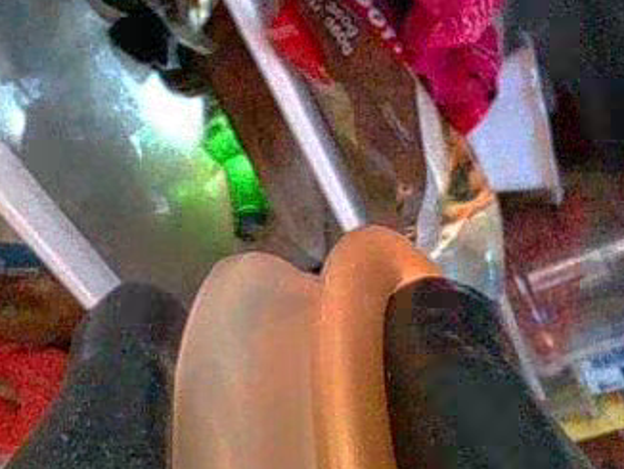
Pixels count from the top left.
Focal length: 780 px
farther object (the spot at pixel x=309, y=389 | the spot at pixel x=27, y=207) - The spot at pixel x=27, y=207.
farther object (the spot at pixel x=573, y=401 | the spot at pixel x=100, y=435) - The spot at pixel x=573, y=401.
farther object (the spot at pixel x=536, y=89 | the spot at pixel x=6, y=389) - The spot at pixel x=6, y=389.
